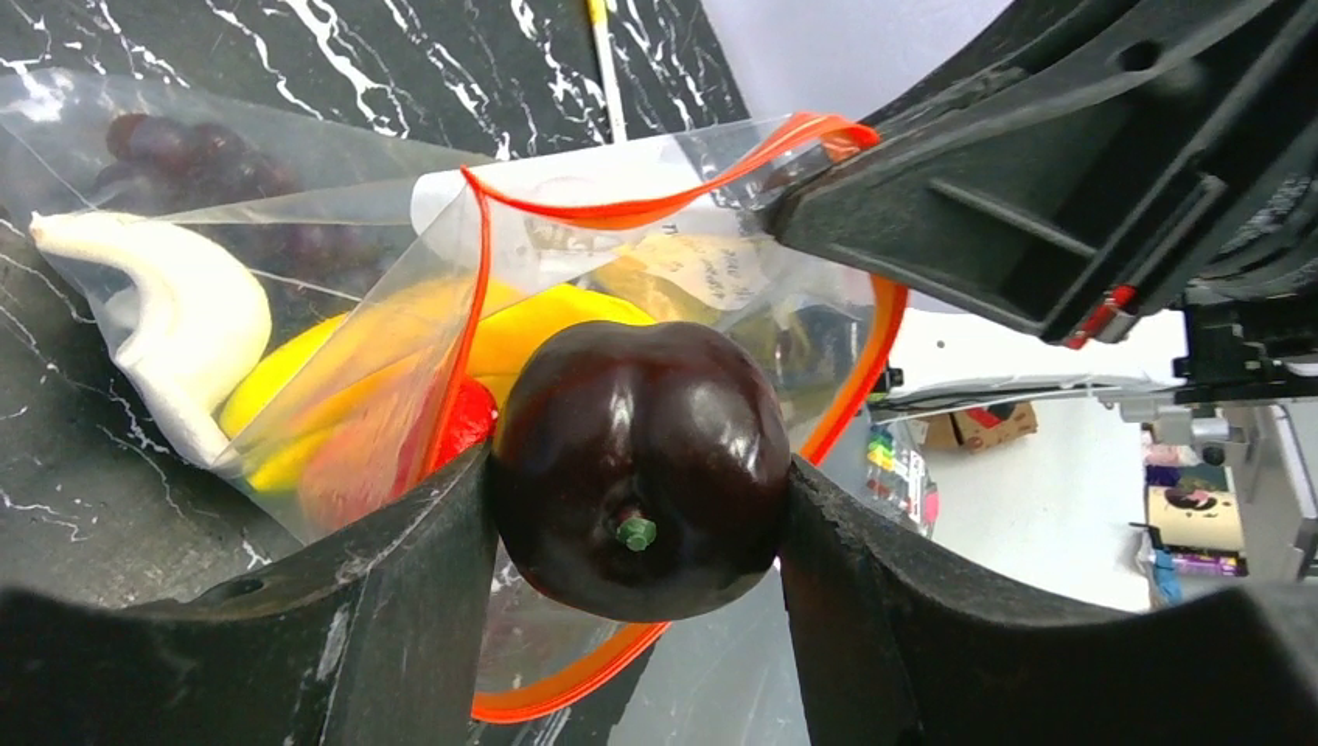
(1) Would the dark purple round fruit make it through a 38 millimeters-wide passage?
[A] Yes
[B] No
Solution: [B]
